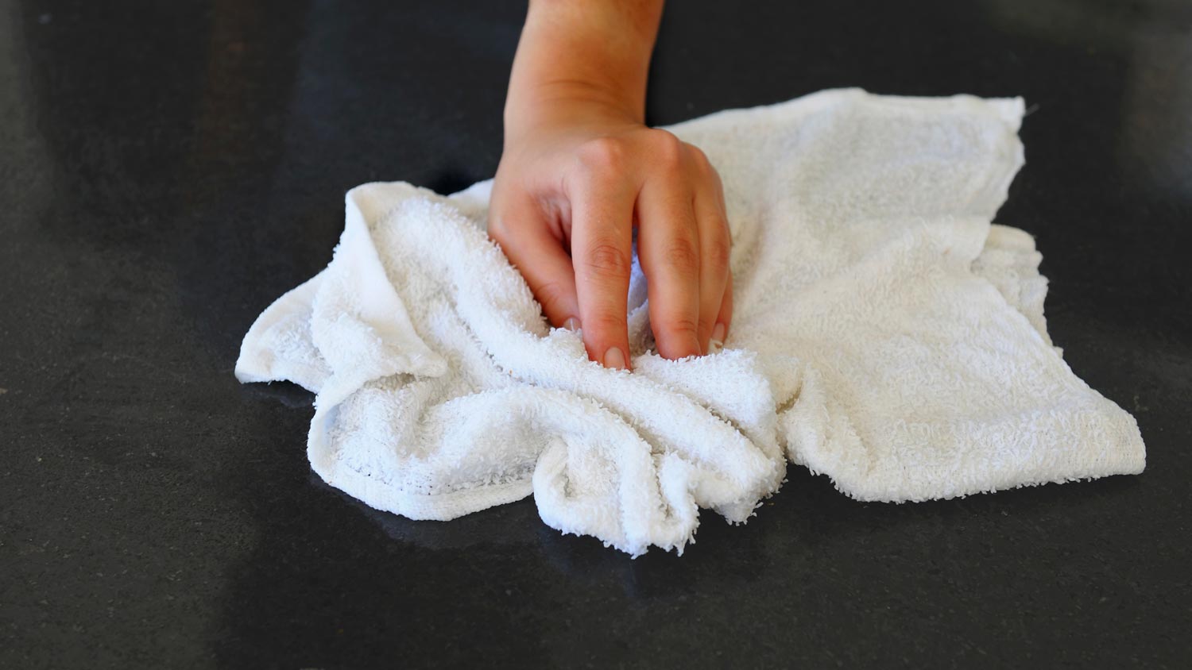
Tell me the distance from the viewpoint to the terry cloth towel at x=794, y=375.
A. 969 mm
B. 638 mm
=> B.
